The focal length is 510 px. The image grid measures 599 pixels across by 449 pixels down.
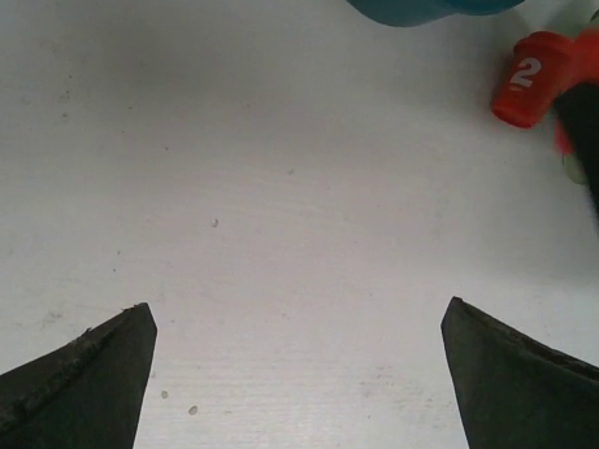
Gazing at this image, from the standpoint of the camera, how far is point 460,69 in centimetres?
28.4

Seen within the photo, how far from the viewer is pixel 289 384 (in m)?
0.259

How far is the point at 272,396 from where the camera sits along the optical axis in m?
0.256

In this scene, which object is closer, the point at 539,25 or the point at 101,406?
the point at 101,406

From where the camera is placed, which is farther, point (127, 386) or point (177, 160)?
point (177, 160)

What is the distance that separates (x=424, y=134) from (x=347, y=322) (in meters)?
0.108

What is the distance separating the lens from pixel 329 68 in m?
0.254

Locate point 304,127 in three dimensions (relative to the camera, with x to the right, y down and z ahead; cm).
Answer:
(0.2, -4.7, 25.2)

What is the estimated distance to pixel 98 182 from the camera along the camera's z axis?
21.6 centimetres

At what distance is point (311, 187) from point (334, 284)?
2.04 inches

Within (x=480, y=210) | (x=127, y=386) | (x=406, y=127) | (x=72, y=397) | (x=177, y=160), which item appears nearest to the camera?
(x=72, y=397)

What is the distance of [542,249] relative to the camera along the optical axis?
12.49 inches

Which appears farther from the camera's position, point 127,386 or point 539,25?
point 539,25

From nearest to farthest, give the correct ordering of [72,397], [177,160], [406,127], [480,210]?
[72,397]
[177,160]
[406,127]
[480,210]

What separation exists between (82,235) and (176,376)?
7.9 centimetres

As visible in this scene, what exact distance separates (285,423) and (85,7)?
0.217 m

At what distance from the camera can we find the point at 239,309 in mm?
245

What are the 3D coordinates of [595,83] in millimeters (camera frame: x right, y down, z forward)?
(95, -45, 171)

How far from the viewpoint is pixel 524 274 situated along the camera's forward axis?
31.3 centimetres

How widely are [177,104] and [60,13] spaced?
0.059 metres

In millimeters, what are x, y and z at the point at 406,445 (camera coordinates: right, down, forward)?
(60, 126, 290)

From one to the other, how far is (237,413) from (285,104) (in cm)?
15.4

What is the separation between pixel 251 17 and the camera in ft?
0.777
